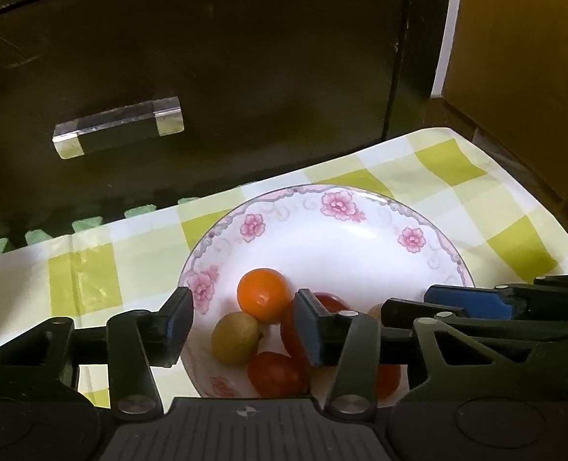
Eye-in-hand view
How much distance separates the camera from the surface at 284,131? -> 288 millimetres
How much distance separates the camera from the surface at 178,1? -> 186 millimetres
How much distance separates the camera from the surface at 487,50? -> 662 millimetres
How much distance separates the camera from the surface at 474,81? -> 733 millimetres
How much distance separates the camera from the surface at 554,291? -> 140 millimetres
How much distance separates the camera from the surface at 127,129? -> 218 millimetres
